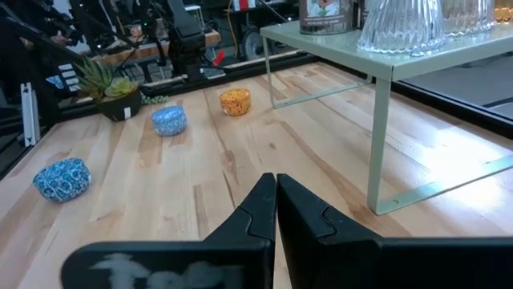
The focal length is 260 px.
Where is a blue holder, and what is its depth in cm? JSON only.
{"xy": [168, 117], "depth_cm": 46.9}
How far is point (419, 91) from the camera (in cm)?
46.2
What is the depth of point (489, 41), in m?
0.204
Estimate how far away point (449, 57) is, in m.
0.198
